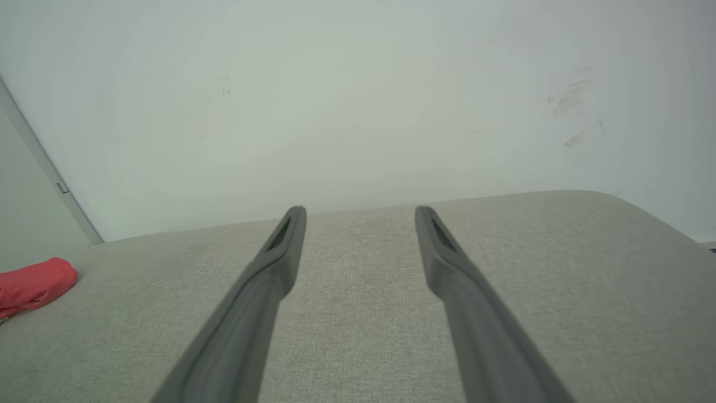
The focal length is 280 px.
[request] what depth is pixel x=450, y=140 at
Measure in millimeters. No need to be exact.
[reply] 622
[request] Depth to pixel x=447, y=48, please. Measure in millimeters. No need to be exact.
[reply] 545
[request] Tell me the distance from the viewpoint to pixel x=556, y=323. Measure in millimeters. No need to be exact.
[reply] 237
